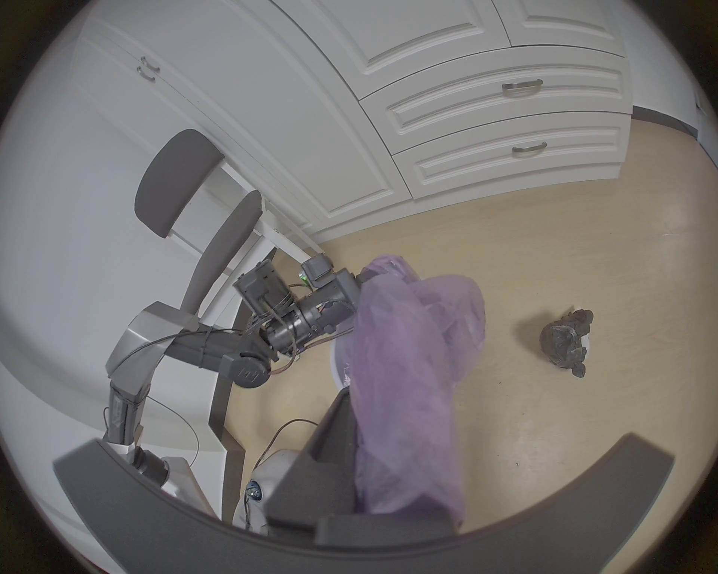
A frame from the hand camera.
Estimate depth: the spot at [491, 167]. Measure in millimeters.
453 mm or so.
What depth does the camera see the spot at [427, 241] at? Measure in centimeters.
It's 62.8 cm away.
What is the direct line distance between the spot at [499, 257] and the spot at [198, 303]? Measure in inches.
Estimated: 30.9 in.
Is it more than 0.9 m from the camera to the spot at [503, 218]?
no
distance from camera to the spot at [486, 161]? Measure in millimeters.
About 443 mm.
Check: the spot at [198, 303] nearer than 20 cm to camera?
no
